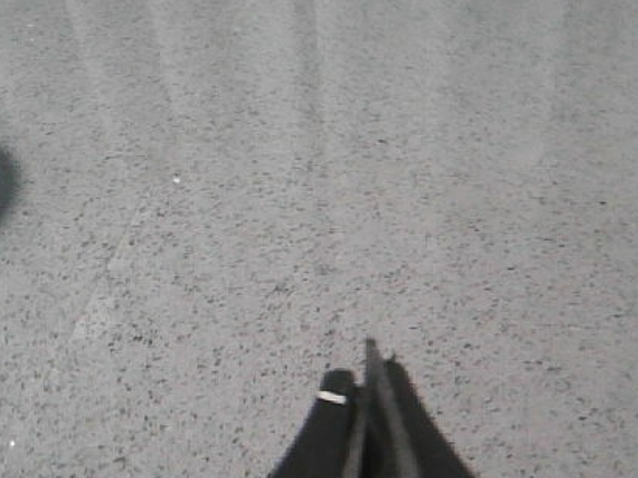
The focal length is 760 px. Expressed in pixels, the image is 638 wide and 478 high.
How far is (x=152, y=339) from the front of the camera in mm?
321

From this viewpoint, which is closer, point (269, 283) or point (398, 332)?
point (398, 332)

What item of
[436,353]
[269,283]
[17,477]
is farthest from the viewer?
[269,283]

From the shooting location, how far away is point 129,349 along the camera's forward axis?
1.040 ft

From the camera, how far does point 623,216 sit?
368 mm

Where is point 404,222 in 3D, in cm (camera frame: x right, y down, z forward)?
(4.2, -0.8, 37.4)

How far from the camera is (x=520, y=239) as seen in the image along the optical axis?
1.175 feet

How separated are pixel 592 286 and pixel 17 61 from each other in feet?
1.366

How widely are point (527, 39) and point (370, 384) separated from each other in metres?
0.476

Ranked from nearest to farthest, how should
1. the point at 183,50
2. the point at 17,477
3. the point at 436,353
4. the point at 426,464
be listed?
the point at 426,464, the point at 17,477, the point at 436,353, the point at 183,50

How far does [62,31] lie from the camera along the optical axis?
1.907 feet

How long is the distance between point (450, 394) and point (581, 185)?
6.24 inches

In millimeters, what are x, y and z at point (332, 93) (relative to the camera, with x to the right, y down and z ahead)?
(9, -93, 484)

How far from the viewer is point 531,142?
16.74 inches

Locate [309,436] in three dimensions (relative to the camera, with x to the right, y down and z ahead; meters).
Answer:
(-0.001, 0.023, 0.092)

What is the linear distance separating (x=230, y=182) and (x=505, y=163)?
0.149 meters

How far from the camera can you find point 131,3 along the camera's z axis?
24.46 inches

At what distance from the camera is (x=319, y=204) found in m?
0.389

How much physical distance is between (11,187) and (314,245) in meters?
0.172

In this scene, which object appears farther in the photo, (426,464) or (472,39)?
(472,39)

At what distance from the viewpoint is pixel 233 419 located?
0.940 feet

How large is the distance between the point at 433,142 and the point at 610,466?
218mm

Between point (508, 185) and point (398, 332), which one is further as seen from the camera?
point (508, 185)
